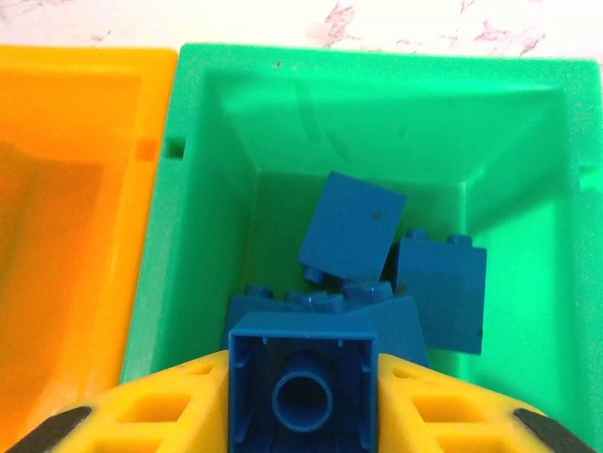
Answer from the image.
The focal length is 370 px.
<question>Is the small blue lego @ column 349, row 240 more than 1.4 centimetres in width? (yes/no)</question>
<answer>Yes.</answer>
<question>Tell me which of the blue brick @ column 304, row 370 and the green container @ column 488, row 143 sits nearer to the lens.</question>
<answer>The blue brick.</answer>
